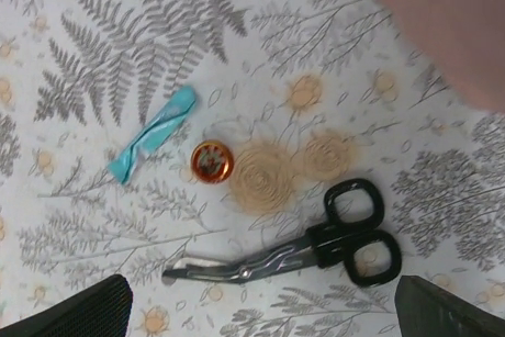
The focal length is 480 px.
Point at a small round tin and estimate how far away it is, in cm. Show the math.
Position in the image: (211, 158)
Endpoints: (191, 161), (233, 161)
Apparent size = 233 − 191 = 42 px
Actual size ≈ 2.6 cm
Distance = focal length × actual size ÷ apparent size = 480 × 2.6 ÷ 42 = 29.7 cm
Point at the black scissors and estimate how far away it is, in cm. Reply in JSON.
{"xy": [327, 246], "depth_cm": 27.5}
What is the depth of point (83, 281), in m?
0.324
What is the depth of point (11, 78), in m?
0.323
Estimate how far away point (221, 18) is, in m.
0.283
